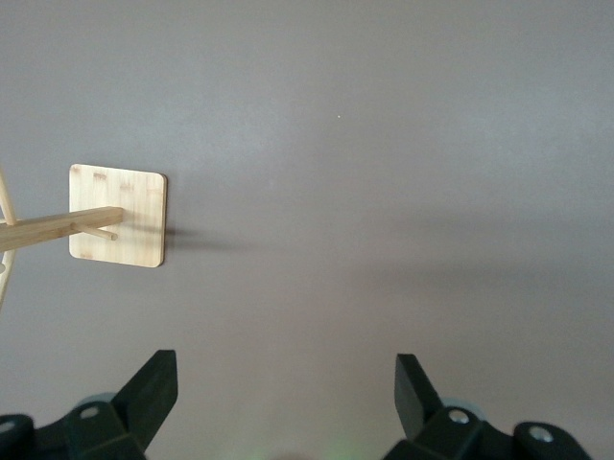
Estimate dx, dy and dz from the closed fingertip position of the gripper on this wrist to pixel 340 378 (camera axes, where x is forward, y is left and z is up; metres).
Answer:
(0.485, -0.063, -0.190)

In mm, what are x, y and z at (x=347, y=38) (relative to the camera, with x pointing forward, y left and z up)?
(563, -58, 298)

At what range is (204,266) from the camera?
631mm

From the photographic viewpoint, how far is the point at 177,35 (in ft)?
1.883

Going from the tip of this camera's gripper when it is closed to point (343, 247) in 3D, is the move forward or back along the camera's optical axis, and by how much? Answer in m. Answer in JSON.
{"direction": "forward", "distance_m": 0.450}

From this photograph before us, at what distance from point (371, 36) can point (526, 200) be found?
35.2 cm

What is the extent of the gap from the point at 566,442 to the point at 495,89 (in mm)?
586

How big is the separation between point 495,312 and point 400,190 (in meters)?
0.262

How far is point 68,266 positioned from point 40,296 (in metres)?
0.079

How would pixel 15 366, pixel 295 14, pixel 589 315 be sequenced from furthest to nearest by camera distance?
1. pixel 15 366
2. pixel 589 315
3. pixel 295 14

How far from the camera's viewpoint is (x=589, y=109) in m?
0.562

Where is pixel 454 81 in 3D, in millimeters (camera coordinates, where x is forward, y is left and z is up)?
(565, -221, 233)

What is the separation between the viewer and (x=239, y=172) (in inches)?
23.74

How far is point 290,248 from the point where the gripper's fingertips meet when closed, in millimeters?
456

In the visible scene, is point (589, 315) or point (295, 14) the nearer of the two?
point (295, 14)

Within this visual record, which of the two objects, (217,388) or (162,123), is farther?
(217,388)

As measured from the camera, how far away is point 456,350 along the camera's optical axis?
24.85 inches

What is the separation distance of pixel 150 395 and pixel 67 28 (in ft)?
2.214

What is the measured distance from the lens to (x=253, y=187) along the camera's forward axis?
606 millimetres

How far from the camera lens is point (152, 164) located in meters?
0.608

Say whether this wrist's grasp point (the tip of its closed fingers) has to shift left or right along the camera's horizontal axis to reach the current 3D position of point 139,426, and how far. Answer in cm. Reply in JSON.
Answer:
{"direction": "left", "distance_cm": 4.5}

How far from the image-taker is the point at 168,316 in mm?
648

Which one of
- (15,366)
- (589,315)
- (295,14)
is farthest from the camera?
(15,366)

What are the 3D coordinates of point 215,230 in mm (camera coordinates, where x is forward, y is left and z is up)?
(620, 158, 6)

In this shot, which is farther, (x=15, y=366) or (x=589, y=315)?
(x=15, y=366)

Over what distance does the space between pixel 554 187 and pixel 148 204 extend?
65.2cm

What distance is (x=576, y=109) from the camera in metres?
0.563
